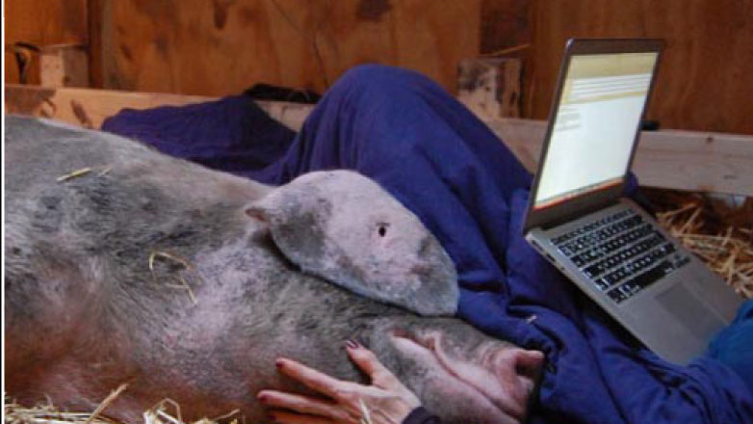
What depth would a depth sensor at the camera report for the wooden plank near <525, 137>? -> Approximately 7.0 feet
